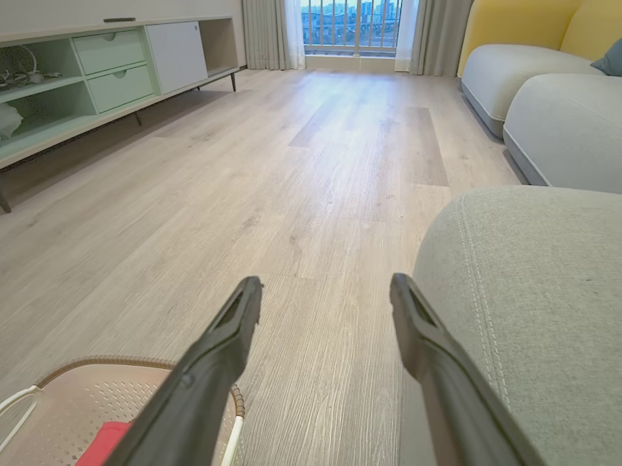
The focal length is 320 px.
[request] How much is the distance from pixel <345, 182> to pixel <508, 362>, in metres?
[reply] ~1.047 metres
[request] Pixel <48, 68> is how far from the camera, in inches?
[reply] ~49.3 inches
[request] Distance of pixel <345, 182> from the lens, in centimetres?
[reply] ~122.8 centimetres
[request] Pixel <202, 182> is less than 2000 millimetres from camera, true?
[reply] yes
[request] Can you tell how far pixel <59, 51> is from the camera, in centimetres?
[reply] ~120.9 centimetres
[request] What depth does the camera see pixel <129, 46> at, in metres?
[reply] ~1.450 metres
